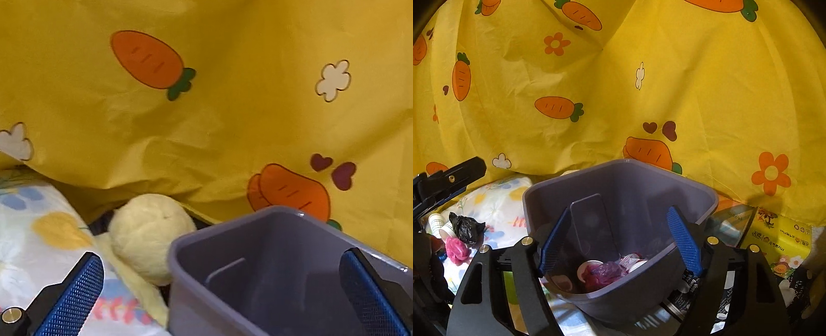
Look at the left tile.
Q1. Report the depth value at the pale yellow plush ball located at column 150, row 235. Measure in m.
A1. The camera is 0.390 m from the pale yellow plush ball located at column 150, row 235.

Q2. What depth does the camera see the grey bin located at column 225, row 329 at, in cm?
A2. Its depth is about 18.8 cm.

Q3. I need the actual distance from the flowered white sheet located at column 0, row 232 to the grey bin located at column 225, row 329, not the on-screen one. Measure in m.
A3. They're about 0.271 m apart.

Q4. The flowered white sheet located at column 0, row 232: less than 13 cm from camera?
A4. No.

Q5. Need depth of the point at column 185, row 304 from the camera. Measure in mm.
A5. It's roughly 218 mm from the lens.

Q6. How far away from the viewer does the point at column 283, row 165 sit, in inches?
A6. It's roughly 18.4 in from the lens.

